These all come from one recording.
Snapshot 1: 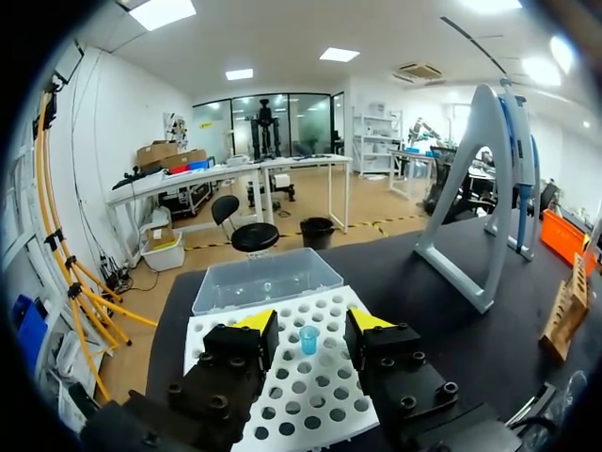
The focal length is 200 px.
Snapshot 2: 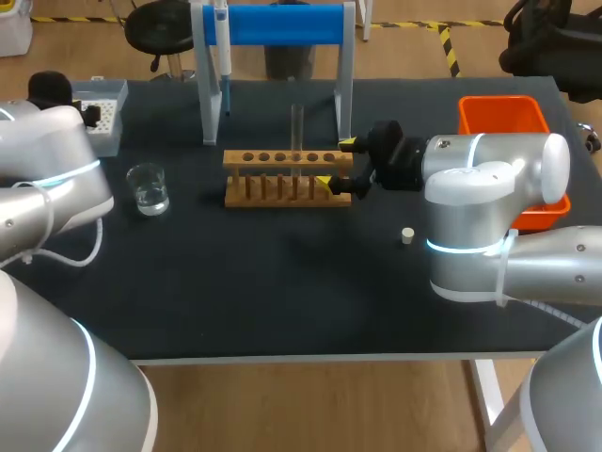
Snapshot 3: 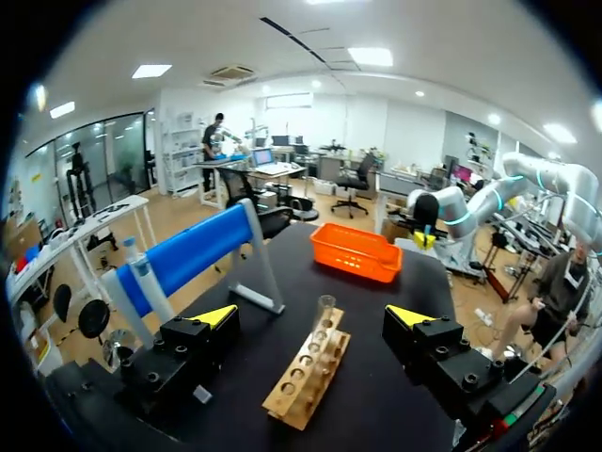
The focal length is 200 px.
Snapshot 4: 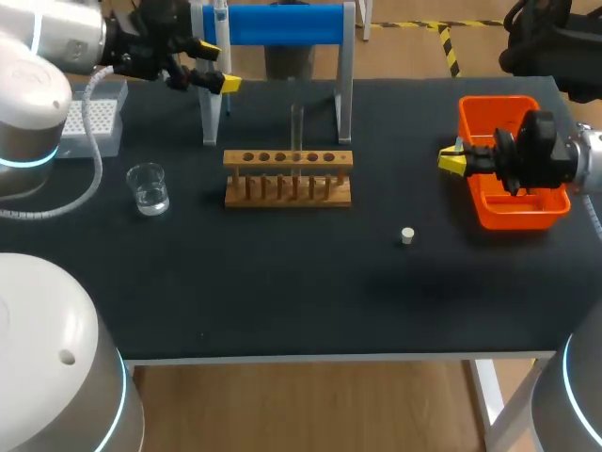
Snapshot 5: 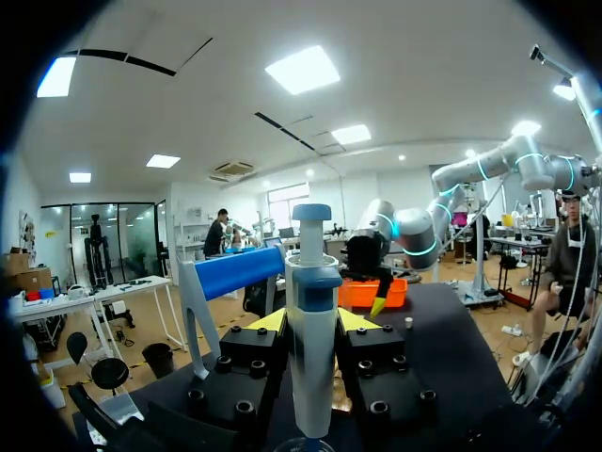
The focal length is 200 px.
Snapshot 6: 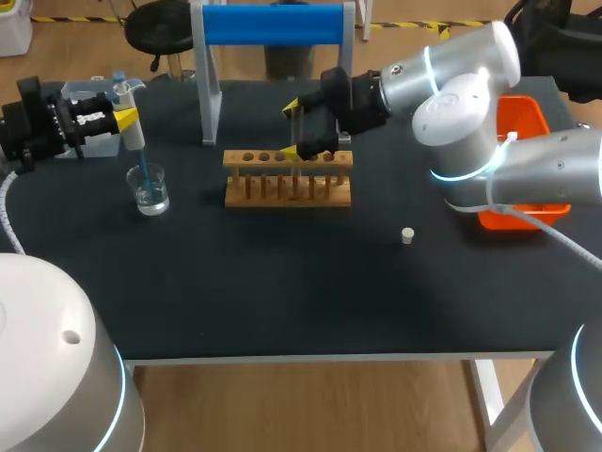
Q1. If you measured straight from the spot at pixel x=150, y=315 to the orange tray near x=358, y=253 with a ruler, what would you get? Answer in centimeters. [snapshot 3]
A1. approx. 163.2 cm

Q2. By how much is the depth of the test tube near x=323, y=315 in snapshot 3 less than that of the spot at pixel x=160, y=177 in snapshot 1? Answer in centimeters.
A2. 102.6 cm

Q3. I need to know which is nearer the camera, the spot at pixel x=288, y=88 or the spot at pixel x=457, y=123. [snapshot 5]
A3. the spot at pixel x=288, y=88

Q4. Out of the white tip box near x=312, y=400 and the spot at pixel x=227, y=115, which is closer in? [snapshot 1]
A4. the white tip box near x=312, y=400

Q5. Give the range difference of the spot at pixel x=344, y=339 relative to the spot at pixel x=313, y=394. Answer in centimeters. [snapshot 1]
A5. approx. 3.1 cm

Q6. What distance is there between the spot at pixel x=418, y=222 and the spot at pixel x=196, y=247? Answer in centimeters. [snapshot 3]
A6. approx. 48.7 cm

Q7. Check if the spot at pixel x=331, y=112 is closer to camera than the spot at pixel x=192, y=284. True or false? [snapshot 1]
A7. false

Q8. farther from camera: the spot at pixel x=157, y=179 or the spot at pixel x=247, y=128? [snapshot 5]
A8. the spot at pixel x=157, y=179

